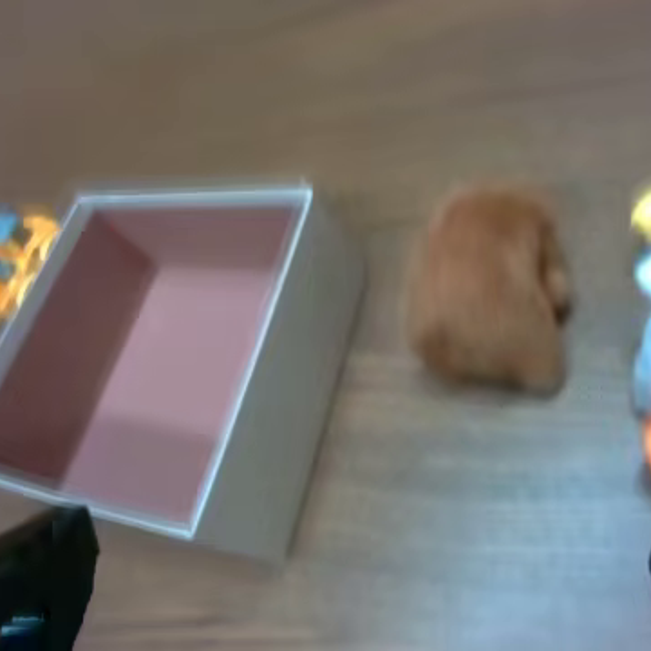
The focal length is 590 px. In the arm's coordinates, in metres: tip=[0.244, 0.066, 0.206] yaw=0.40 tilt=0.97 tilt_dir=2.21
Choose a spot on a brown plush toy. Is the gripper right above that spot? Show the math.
Brown plush toy: at (489, 288)
Where the gripper would land: (515, 607)
Error right in the picture ≈ 0.010 m (measured parallel to the ground, though from here the point appears left of the landing spot)
Error up in the picture ≈ 0.137 m
Picture right, in the arm's axes = (cos(yaw), sin(yaw)) = (cos(0.40), sin(0.40)) = (0.921, 0.389)
Picture up, in the arm's axes = (-sin(yaw), cos(yaw)) = (-0.389, 0.921)
Move = error right × picture right + error up × picture up = 0.010 × (0.921, 0.389) + 0.137 × (-0.389, 0.921) = (-0.044, 0.130) m
New position = tip + move = (0.244, 0.066) + (-0.044, 0.130) = (0.200, 0.196) m
Length of the move = √((-0.044)² + 0.130²) = 0.137 m
Lined up (within 0.02 m)? 0.137 ≥ 0.02, so no
